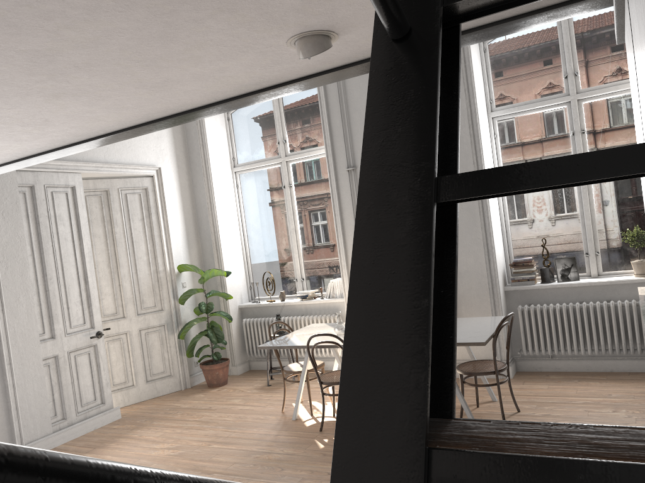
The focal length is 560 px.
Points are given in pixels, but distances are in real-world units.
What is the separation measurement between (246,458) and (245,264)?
12.3 feet

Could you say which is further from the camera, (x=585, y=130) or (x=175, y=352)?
(x=175, y=352)

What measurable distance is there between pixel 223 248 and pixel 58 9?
20.8 feet

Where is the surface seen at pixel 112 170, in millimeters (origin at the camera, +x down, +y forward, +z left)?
(-899, 6635, 2495)

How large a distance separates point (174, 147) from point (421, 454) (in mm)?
7639

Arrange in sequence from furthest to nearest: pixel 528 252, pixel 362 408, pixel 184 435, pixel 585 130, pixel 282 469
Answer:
pixel 528 252 > pixel 585 130 > pixel 184 435 > pixel 282 469 > pixel 362 408

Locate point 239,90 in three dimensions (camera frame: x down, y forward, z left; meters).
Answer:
(-0.68, 2.44, 0.36)

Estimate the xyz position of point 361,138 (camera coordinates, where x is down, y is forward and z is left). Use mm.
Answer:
(-1276, 6572, -463)

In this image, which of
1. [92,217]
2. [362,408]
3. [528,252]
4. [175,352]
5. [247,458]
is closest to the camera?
[362,408]

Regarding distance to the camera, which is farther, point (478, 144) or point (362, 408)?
point (478, 144)

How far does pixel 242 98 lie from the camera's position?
2.53m

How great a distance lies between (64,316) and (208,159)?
2.86 metres

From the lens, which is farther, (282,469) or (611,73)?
(611,73)

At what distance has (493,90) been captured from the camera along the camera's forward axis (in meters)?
6.31

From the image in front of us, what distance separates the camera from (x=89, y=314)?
20.4 feet

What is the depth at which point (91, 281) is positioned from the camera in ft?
20.5

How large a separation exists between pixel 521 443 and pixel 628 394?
17.9 feet

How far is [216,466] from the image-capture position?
4601mm

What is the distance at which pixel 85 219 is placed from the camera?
6.27m

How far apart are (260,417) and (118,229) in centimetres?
296

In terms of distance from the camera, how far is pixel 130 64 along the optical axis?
1943mm

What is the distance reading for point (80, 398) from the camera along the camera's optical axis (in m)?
6.00

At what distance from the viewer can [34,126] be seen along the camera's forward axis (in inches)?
102
